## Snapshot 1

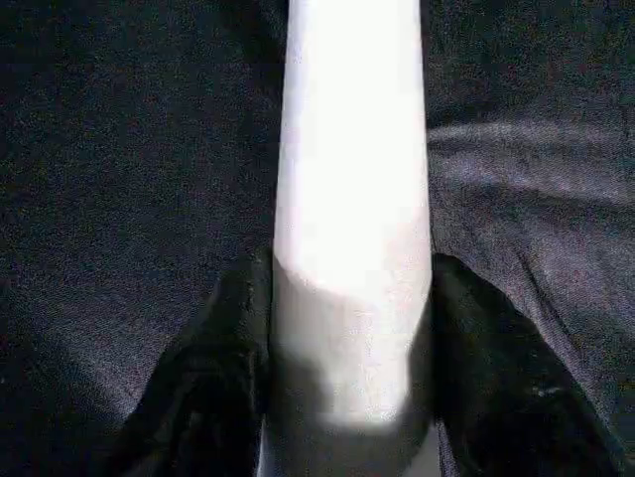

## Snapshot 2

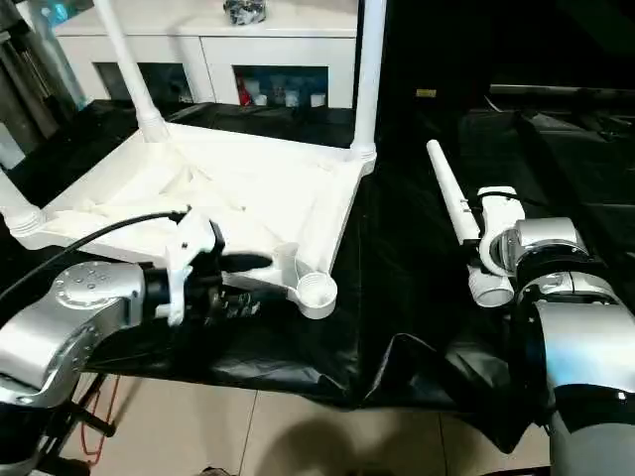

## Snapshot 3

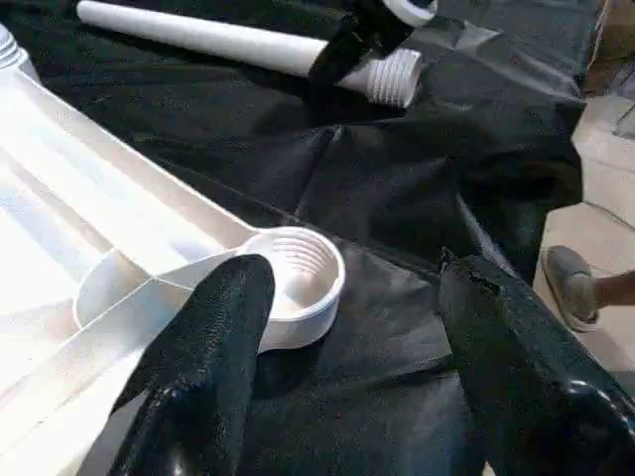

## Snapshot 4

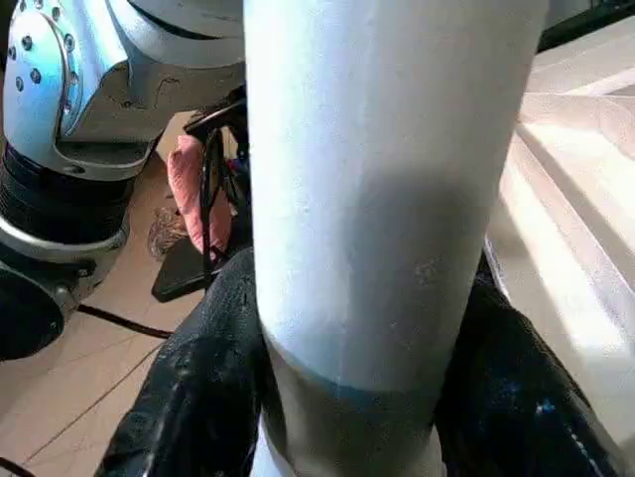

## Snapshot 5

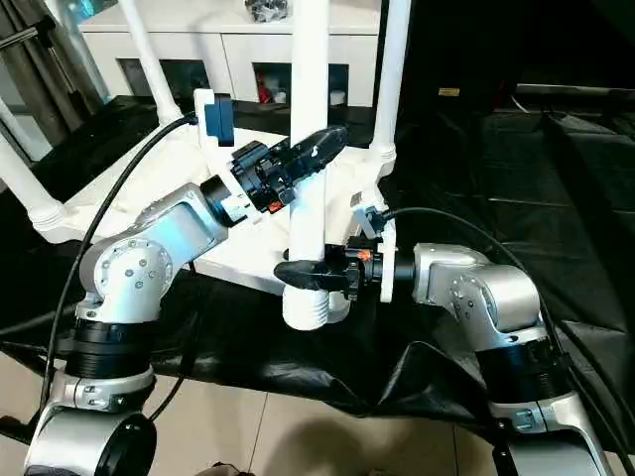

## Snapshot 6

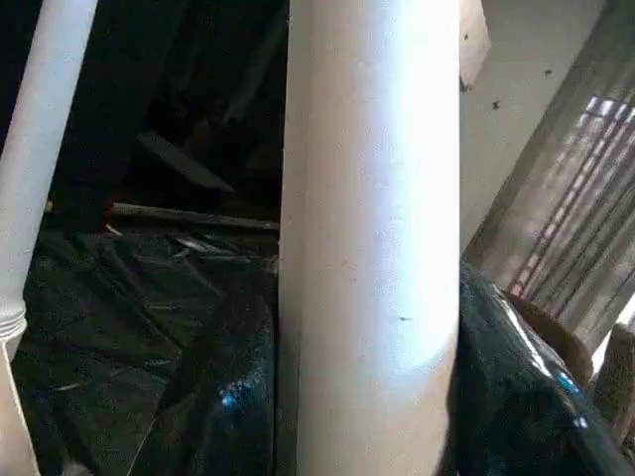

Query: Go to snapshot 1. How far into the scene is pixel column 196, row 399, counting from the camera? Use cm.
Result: about 6.2 cm
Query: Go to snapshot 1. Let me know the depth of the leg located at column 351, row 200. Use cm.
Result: about 8.9 cm
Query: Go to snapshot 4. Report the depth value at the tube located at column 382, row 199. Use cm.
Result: about 5.3 cm
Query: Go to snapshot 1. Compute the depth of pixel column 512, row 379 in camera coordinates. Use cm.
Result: about 6.3 cm
